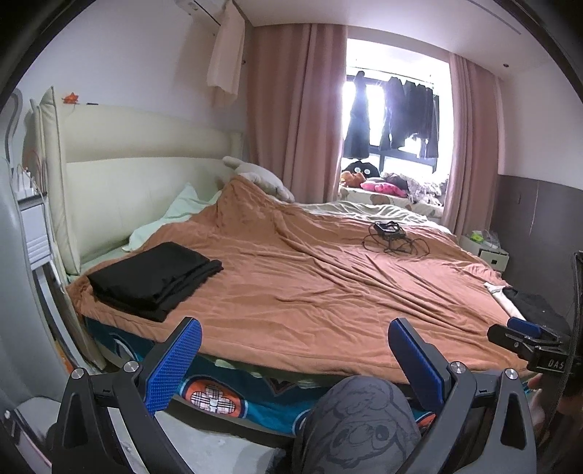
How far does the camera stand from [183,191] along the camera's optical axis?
3.777ft

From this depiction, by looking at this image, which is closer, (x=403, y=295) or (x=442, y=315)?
(x=442, y=315)

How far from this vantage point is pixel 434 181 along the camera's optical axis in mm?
2003

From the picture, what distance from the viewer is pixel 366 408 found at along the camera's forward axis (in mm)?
261

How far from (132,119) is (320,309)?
1183 millimetres

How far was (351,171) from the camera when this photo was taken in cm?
239.7

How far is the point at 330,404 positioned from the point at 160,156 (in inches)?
51.84

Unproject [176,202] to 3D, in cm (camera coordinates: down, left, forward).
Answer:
(-27.7, 63.3, 109.0)

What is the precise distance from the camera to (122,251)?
0.757m

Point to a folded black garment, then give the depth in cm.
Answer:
(155, 277), 49.0 cm

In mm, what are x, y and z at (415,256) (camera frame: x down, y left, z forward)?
(18, -624, 1003)

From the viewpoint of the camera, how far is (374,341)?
44.0cm

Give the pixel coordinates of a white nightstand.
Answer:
[488,252]

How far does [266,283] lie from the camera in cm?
64.5

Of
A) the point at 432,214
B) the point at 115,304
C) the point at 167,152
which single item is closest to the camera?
the point at 115,304

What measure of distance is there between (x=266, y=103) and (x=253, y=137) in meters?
0.349

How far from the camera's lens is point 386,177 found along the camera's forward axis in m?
2.054

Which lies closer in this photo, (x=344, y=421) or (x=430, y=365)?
(x=430, y=365)

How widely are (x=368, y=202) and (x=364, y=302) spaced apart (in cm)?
155.6

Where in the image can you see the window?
(375, 115)

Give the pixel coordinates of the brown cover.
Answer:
[310,284]

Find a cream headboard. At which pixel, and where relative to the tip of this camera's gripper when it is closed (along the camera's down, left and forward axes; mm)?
[120,171], offset (-395, 760, 600)
